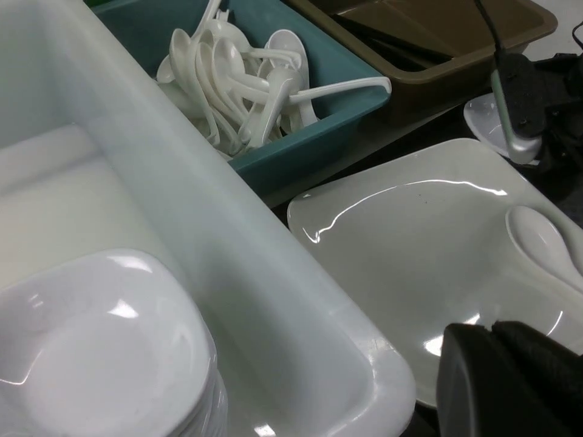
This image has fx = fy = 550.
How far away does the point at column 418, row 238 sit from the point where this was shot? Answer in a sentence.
From where the picture was taken, the point at column 418, row 238 is about 51.3 centimetres away.

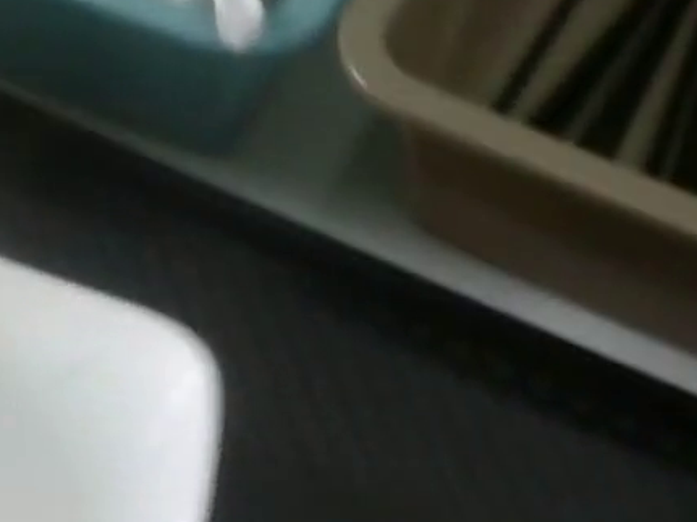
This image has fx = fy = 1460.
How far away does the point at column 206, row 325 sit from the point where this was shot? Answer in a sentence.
From where the picture was taken, the point at column 206, row 325 is about 51.0 centimetres away.

